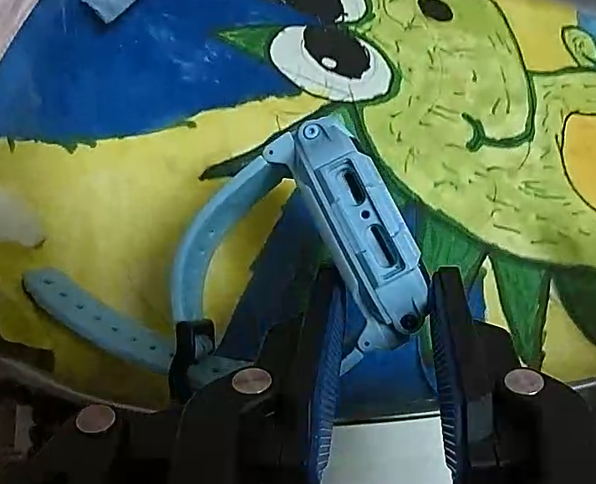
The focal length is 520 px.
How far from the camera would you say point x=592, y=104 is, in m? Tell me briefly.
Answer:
The estimated depth of point x=592, y=104 from the camera is 0.241 m.
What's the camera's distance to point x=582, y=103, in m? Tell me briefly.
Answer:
The estimated depth of point x=582, y=103 from the camera is 0.240 m.
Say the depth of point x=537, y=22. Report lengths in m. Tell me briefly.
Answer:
Looking through the camera, point x=537, y=22 is about 0.258 m away.
